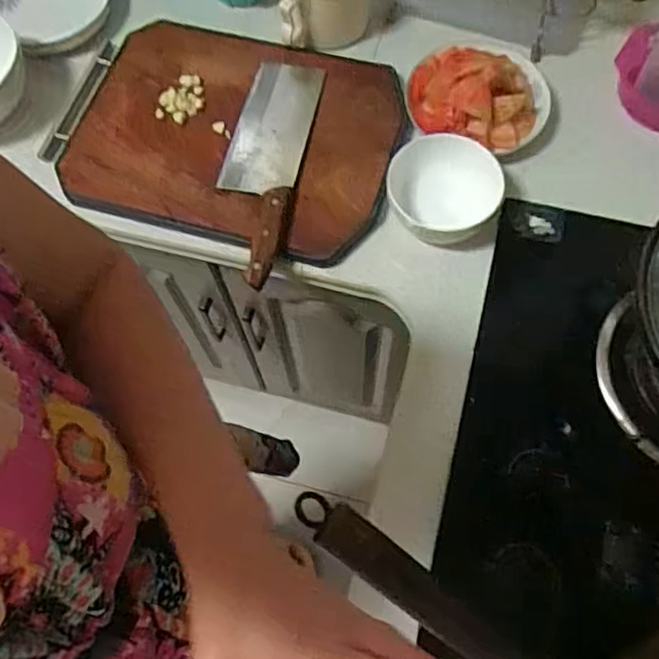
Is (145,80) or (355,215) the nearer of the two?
(355,215)

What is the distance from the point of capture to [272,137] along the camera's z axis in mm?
776

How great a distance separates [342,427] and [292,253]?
805 mm

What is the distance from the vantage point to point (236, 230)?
0.750 metres

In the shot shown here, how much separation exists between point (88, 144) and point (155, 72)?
14.0 cm

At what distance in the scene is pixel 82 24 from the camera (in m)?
0.885

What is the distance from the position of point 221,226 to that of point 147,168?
122mm

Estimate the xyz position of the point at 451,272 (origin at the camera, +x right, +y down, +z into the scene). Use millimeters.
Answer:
(139, -64, 723)

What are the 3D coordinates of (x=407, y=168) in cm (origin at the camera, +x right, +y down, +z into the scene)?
(8.8, -18.0, 71.4)

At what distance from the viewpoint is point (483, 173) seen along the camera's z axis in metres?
0.686

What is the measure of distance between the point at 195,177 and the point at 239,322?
0.285m

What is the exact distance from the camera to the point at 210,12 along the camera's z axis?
3.084ft

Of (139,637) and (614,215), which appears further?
(614,215)

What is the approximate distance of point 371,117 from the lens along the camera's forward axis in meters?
0.800

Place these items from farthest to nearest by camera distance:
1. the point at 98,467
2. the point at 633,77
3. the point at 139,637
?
the point at 633,77 → the point at 139,637 → the point at 98,467

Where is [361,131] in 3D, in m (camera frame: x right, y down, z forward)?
(0.040, -0.244, 0.785)

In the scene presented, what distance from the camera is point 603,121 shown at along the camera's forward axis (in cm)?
81.8

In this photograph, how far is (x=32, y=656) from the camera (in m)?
0.305

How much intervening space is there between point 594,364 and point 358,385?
582mm

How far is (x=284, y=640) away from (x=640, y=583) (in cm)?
44.8

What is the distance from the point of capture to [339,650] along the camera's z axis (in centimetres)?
27.6

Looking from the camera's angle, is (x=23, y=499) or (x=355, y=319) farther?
(x=355, y=319)

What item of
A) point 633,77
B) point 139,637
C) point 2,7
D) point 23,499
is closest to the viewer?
point 23,499
